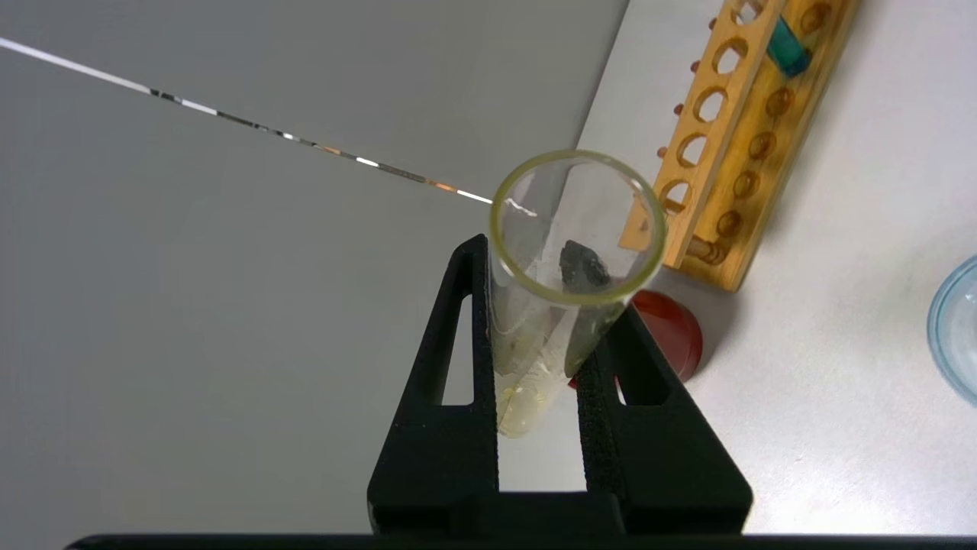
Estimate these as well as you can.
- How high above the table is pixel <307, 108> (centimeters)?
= 26.4
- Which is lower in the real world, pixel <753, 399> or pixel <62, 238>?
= pixel <753, 399>
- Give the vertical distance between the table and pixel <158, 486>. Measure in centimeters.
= 30.2
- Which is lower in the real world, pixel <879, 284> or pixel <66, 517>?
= pixel <879, 284>
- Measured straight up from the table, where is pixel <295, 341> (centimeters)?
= 22.3
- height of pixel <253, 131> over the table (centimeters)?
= 29.7
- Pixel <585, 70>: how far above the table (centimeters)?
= 2.0
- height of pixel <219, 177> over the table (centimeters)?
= 31.2
